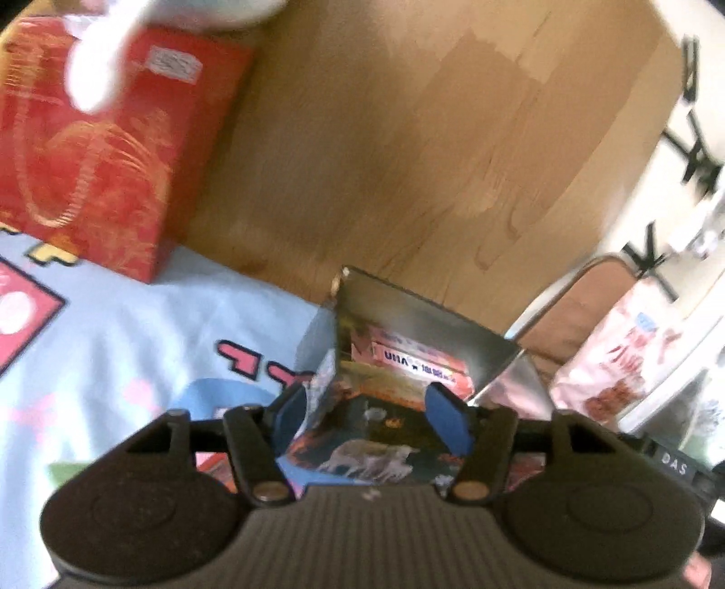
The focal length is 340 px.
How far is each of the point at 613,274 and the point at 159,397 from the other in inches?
19.97

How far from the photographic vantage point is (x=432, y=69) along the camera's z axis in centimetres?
23.9

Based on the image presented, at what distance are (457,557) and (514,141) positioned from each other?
1.090 ft

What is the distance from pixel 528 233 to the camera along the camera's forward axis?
1.112 ft

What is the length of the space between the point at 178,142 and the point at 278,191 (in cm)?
13.8

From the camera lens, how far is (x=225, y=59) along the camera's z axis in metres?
0.156

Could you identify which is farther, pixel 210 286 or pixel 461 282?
pixel 461 282

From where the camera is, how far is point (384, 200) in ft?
1.061

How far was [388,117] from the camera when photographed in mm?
270

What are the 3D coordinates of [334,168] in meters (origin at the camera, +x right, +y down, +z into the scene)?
(-0.035, -0.136, 0.301)

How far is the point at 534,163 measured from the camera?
286 millimetres

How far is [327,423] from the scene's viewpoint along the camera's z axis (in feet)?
0.557

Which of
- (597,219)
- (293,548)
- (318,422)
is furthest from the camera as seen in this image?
(597,219)

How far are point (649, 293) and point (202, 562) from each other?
47.1cm

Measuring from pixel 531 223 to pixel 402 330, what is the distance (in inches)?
7.54

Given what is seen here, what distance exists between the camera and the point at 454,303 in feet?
1.363

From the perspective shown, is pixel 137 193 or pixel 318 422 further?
pixel 137 193

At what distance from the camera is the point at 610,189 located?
29.2 centimetres

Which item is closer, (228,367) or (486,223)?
(228,367)

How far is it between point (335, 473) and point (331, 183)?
0.836 ft

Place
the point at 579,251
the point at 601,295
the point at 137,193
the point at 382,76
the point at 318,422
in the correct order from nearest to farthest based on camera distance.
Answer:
1. the point at 318,422
2. the point at 137,193
3. the point at 382,76
4. the point at 579,251
5. the point at 601,295

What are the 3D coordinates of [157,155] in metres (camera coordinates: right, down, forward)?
(-0.146, -0.106, 0.179)

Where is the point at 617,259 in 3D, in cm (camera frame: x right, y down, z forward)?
(33.2, -6.8, 36.1)
